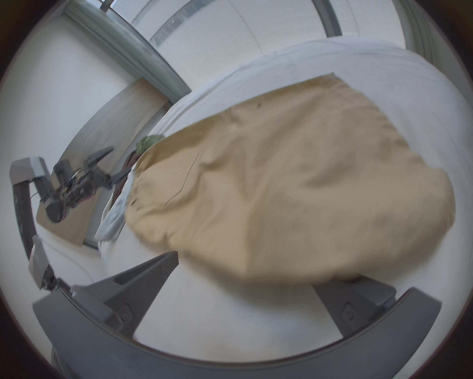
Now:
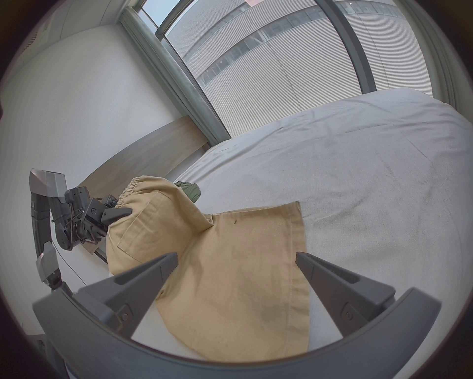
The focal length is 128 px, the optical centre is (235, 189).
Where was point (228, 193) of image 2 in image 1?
hidden
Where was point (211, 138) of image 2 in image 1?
[171, 95]
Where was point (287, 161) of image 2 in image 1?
[248, 86]
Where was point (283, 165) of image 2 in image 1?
[244, 89]
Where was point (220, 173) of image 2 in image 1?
[184, 117]
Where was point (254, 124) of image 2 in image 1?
[215, 75]
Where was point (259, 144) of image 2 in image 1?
[221, 85]
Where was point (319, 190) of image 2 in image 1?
hidden
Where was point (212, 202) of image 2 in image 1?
hidden
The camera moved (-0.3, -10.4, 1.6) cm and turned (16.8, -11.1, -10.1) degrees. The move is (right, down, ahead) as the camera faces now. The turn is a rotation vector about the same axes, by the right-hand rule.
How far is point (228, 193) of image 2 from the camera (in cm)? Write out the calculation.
In image 1: hidden, so can't triangulate
Estimated depth ≈ 39.7 cm
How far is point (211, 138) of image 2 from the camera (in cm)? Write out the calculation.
In image 1: (171, 95)
Lens distortion: too large to triangulate
Estimated depth ≈ 136.8 cm
